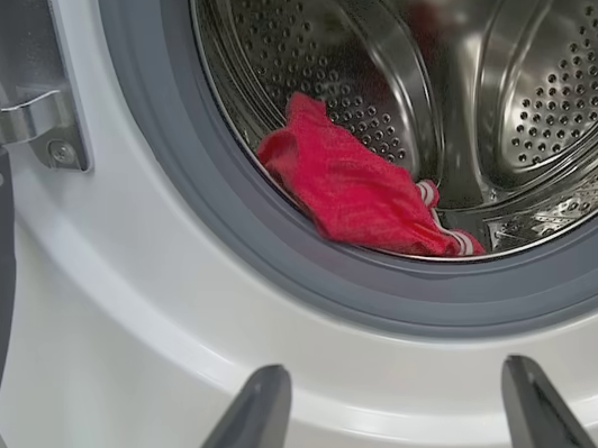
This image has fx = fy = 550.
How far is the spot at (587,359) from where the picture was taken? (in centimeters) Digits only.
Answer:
31.5
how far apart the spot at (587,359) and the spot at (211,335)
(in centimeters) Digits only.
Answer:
23.6
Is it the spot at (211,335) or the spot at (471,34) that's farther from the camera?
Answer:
spot at (471,34)
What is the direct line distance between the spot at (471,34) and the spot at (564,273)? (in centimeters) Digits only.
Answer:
33.0
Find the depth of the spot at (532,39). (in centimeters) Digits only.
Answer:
53.3
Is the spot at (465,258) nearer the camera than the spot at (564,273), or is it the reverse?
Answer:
spot at (564,273)
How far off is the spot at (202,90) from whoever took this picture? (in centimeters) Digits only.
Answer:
31.5
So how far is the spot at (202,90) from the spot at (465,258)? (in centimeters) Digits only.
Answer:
19.0
